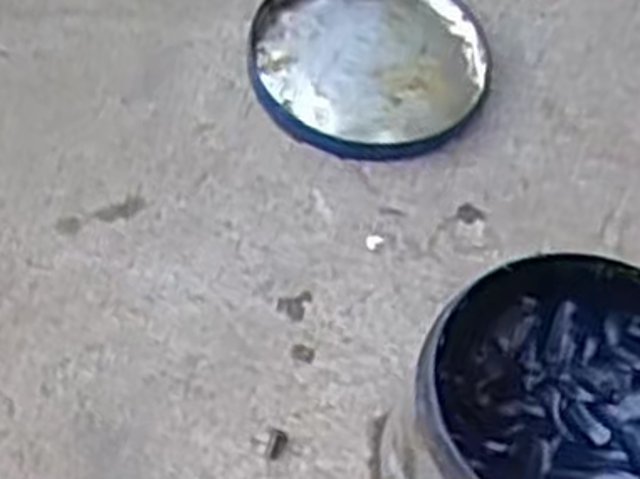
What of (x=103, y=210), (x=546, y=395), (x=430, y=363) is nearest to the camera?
(x=430, y=363)

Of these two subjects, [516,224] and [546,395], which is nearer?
[546,395]

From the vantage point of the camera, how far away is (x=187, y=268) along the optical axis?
0.55 m

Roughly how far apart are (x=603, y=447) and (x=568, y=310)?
0.189 feet

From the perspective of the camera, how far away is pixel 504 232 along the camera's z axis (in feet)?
1.93

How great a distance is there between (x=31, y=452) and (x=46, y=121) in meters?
0.18

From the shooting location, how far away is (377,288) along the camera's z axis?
558 millimetres

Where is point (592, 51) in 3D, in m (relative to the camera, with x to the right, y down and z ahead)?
(0.142, -0.098, 0.655)

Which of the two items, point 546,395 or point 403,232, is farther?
point 403,232

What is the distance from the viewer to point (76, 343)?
1.694ft

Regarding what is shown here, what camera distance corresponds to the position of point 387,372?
0.54 metres

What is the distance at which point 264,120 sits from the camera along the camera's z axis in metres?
0.60

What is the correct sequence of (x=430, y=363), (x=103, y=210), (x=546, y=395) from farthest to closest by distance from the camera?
(x=103, y=210), (x=546, y=395), (x=430, y=363)

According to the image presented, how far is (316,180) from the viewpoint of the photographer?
58.6 centimetres

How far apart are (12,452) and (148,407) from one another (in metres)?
0.06

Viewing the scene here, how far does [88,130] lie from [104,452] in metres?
0.17

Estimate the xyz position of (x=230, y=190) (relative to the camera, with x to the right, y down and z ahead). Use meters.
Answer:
(-0.044, -0.024, 0.575)

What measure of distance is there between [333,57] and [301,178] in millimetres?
77

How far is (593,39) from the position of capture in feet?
2.17

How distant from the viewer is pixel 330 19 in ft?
2.10

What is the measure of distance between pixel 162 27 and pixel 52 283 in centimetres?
16.4

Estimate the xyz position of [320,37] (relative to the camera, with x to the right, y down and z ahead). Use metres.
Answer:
(-0.001, -0.105, 0.630)
